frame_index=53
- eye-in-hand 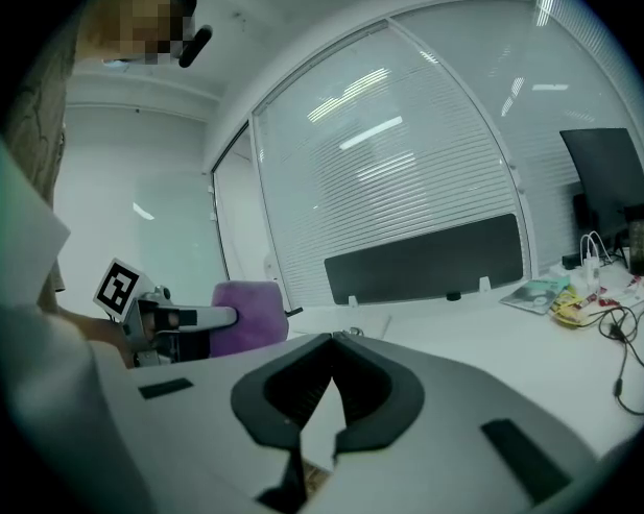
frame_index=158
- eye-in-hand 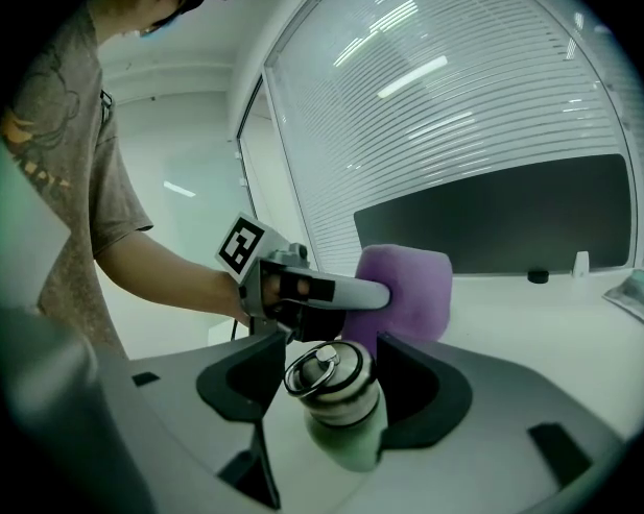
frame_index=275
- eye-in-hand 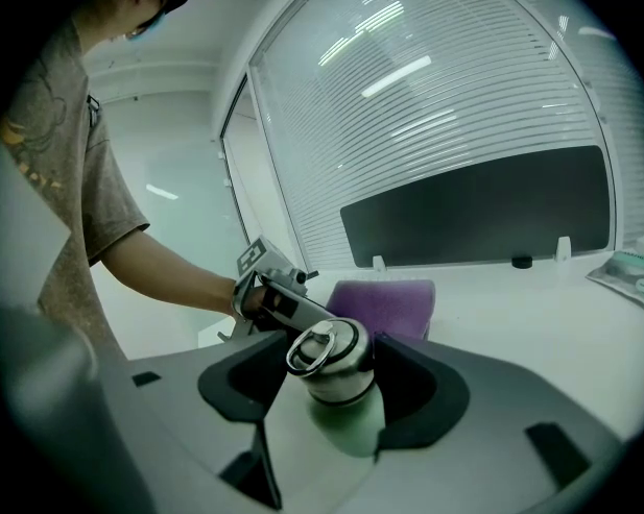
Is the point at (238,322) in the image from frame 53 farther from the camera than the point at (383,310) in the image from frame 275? yes
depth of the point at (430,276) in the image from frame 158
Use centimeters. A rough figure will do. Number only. 13
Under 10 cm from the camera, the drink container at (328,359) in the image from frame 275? yes
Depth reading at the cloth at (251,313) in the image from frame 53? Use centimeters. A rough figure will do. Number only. 21
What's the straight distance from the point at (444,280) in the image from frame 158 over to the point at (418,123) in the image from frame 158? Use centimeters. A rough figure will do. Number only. 45
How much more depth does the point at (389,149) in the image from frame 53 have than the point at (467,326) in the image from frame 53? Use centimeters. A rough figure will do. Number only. 25
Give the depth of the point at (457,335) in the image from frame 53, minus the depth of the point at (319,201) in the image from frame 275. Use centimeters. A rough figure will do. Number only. -38
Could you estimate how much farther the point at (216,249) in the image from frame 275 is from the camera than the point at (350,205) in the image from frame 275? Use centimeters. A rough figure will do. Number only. 85
